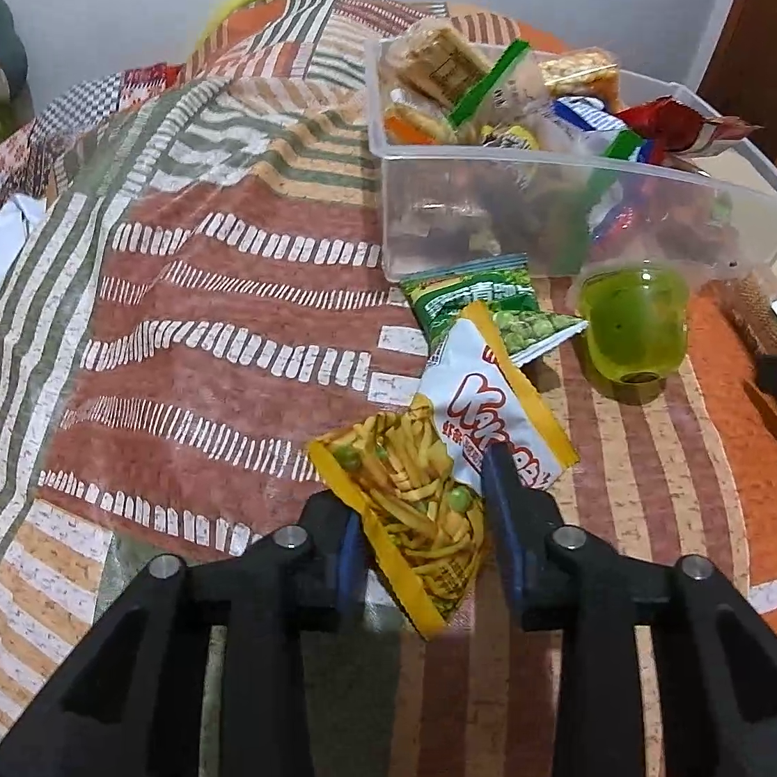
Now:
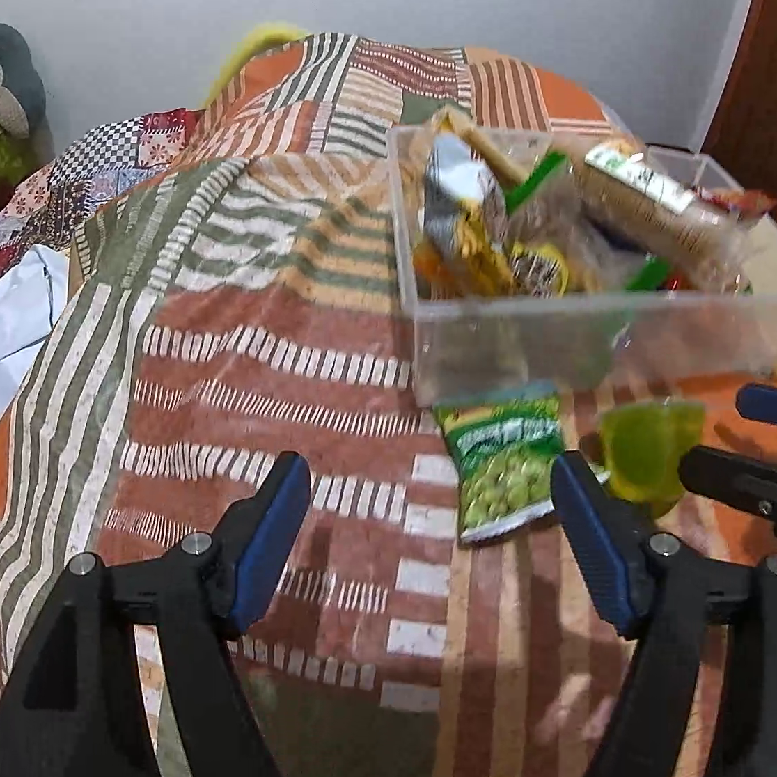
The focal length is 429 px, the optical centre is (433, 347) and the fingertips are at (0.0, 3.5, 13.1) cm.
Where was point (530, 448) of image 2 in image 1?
[501, 306]
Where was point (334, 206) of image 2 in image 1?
[310, 117]
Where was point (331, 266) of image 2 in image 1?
[304, 166]
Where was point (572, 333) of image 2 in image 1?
[544, 212]
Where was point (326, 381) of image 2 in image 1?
[294, 263]
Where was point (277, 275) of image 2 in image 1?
[250, 170]
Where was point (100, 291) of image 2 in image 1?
[75, 200]
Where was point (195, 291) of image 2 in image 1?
[169, 192]
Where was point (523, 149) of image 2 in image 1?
[494, 51]
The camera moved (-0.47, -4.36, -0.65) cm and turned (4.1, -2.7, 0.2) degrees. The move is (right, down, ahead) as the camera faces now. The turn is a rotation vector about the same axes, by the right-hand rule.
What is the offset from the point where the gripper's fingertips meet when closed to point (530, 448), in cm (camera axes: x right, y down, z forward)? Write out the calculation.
Same point in image 1: (501, 306)
Lens distortion: small
Corrected for the turn = (501, 306) rotated by (-4.1, 2.7, -0.2) degrees = (521, 336)
Parallax in y = 336 - 448 = -112 px
Pixels from centre = 336 - 347 = -11 px
Depth = (focal length × move down - pixels from centre × move ahead) / parallax = (429 × (-4.36) - (-11) × (-0.65)) / (-112) = (-1870.44 - 7.15) / (-112) = -1877.59 / (-112) = 16.8 cm
Right of the camera ≈ 4.0 cm
Down from the camera ≈ 4.1 cm
From the fingertips = (right, down, depth) - fingertips = (4.0, 4.1, 16.8) - (0.0, 3.5, 13.1) = (4.0, 0.6, 3.7) cm
Between the fingers? no
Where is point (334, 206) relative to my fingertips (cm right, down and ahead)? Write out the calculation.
Same point in image 1: (310, 117)
Lens distortion: too large to triangulate
Depth ≈ 29.0 cm
Right of the camera ≈ -7.1 cm
Down from the camera ≈ -10.1 cm
From the fingertips = (right, down, depth) - fingertips = (-7.1, -10.1, 29.0) - (0.0, 3.5, 13.1) = (-7.1, -13.6, 15.9) cm
Between the fingers? no
